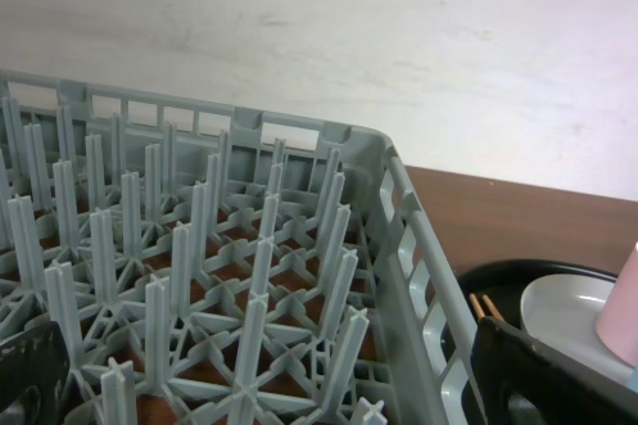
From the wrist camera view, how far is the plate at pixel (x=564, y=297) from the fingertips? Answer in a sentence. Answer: It's 399 mm.
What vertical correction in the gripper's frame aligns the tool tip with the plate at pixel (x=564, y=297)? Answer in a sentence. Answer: Shift 181 mm down.
